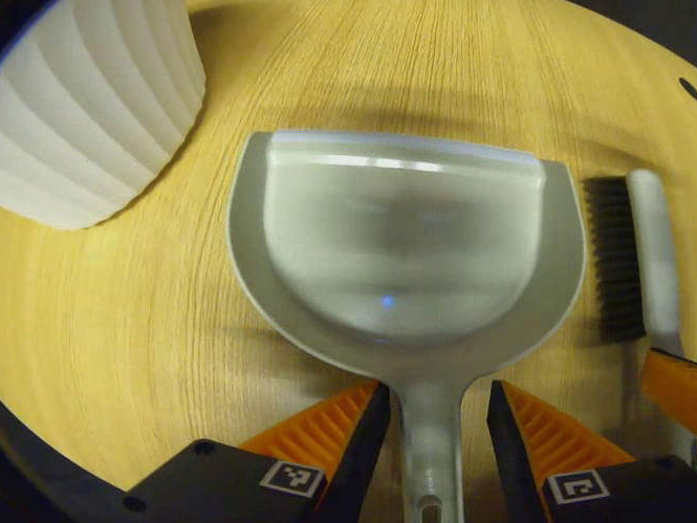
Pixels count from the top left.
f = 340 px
**Question:** Find the grey dustpan. Give the pixel, then the depth in inches.
**Answer:** (409, 238), 7.0 inches

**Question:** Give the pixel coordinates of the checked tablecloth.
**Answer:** There isn't a checked tablecloth in this view.

